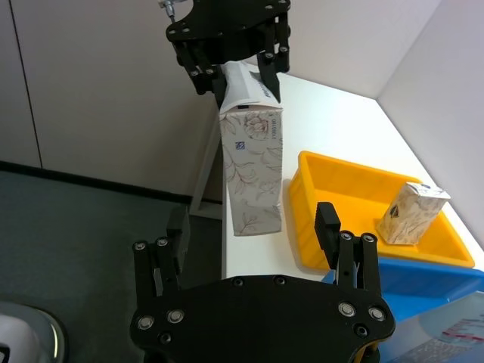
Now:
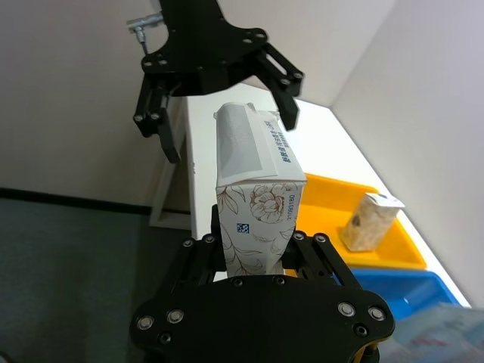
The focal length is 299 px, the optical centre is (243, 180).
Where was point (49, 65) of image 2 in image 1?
[103, 58]
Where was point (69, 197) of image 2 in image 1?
[117, 183]
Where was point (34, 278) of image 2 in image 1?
[84, 255]
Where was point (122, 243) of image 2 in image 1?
[163, 229]
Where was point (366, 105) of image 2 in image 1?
[415, 95]
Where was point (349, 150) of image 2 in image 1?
[393, 143]
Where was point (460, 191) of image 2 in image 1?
out of view
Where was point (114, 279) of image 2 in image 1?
hidden
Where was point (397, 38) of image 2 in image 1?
[455, 20]
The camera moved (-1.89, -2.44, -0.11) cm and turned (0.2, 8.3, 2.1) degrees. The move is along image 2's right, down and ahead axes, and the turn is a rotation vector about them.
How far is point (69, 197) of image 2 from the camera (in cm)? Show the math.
Same point in image 1: (117, 183)
Lens distortion: small
Corrected for the turn = (117, 183) rotated by (-0.2, -8.3, -2.1) degrees = (63, 190)
Shift in y = 190 - 197 = -7 px, too small to triangulate
Estimated depth ≈ 113.4 cm
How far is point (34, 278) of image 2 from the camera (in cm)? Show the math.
Same point in image 1: (84, 255)
Lens distortion: small
Corrected for the turn = (84, 255) rotated by (-0.2, -8.3, -2.1) degrees = (26, 270)
Shift in x = 26 - 34 = -8 px, too small to triangulate
Estimated depth ≈ 92.8 cm
